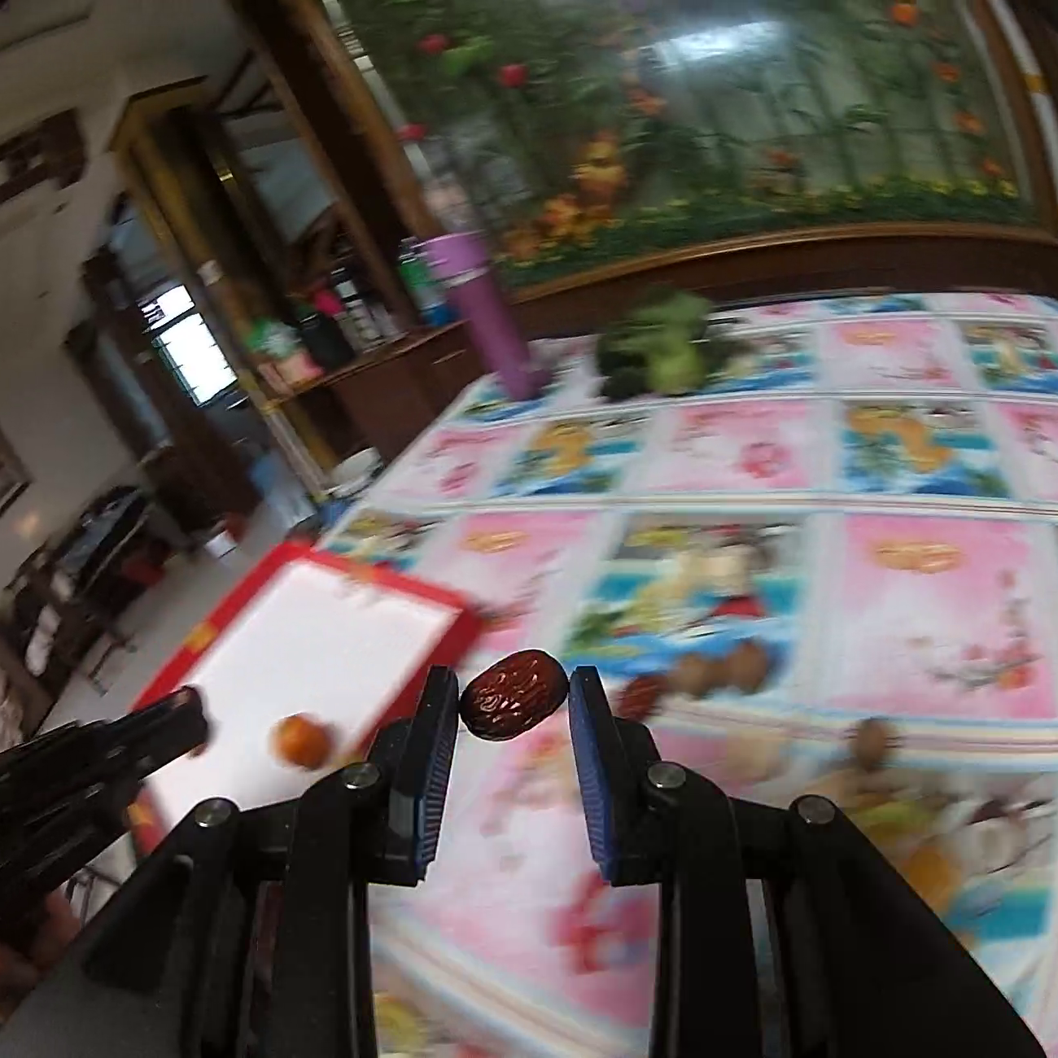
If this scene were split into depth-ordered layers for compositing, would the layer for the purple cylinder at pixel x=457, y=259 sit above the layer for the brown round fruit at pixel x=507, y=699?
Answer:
no
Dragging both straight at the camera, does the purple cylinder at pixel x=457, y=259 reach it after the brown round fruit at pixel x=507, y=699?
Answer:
yes
